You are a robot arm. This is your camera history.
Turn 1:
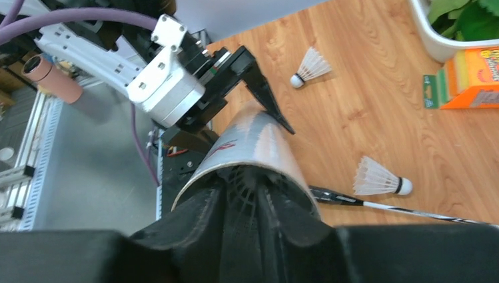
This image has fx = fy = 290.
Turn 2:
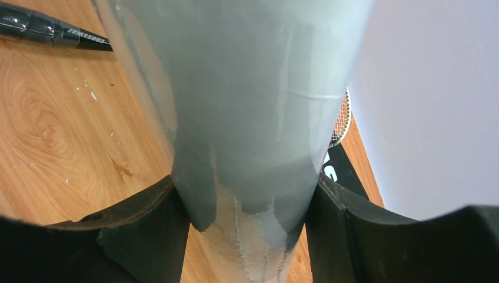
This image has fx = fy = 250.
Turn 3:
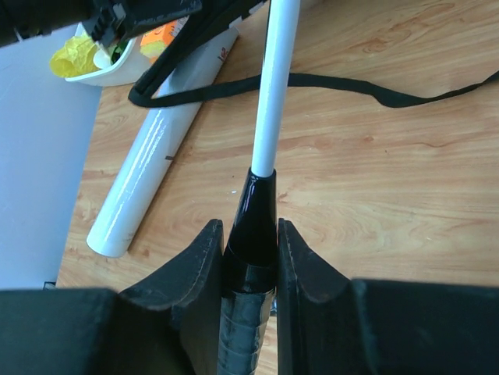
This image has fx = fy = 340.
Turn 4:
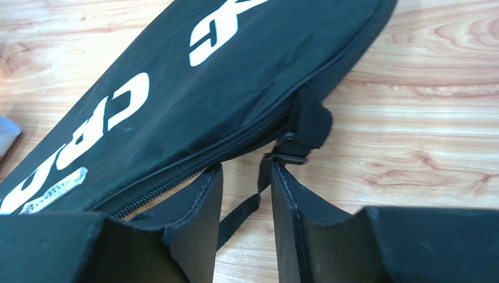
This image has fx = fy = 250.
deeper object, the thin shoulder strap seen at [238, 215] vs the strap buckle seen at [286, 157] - the thin shoulder strap
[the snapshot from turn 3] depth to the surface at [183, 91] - 426 millimeters
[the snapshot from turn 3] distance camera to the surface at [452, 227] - 251 millimeters
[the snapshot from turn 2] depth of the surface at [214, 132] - 65 millimeters
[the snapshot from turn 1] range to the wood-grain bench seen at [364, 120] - 518 millimeters
